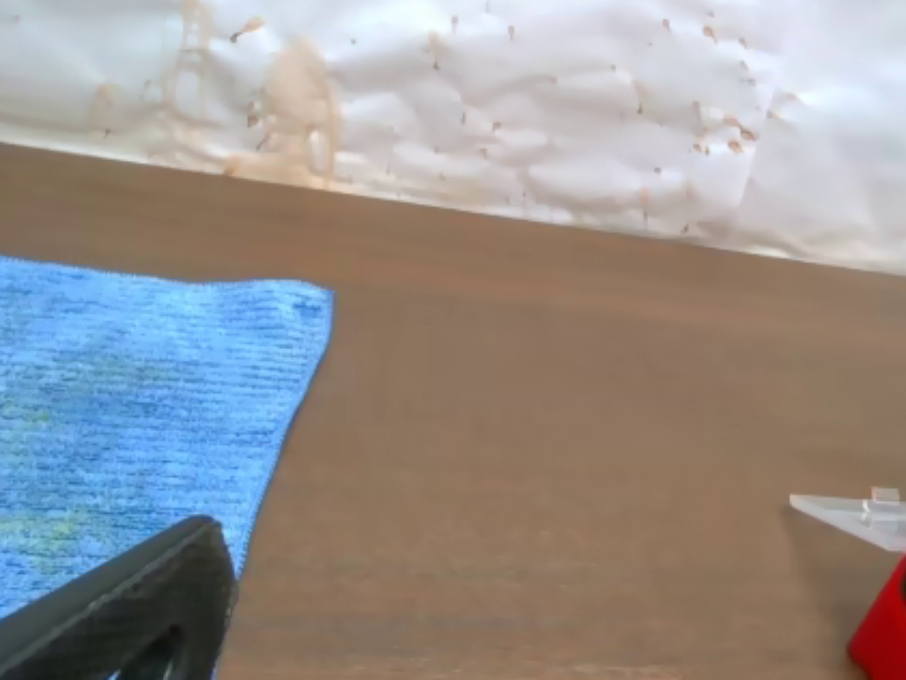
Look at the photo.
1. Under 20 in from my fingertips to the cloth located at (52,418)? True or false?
True
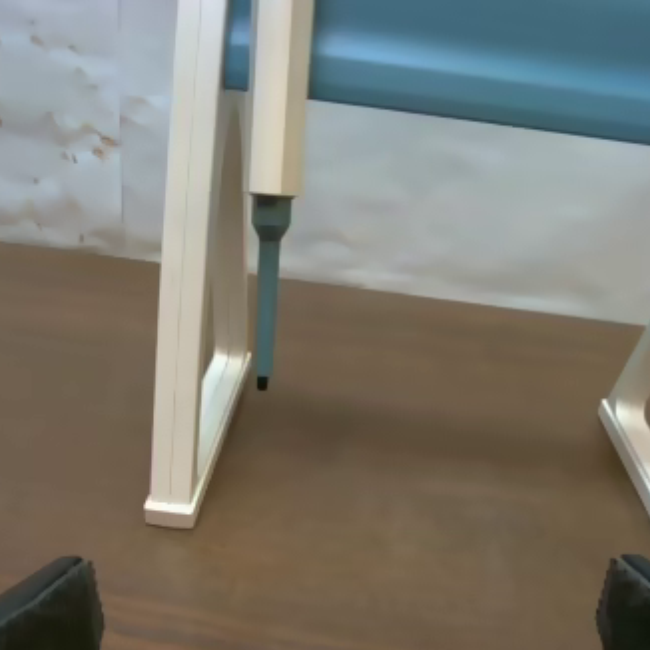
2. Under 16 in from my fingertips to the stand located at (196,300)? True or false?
True
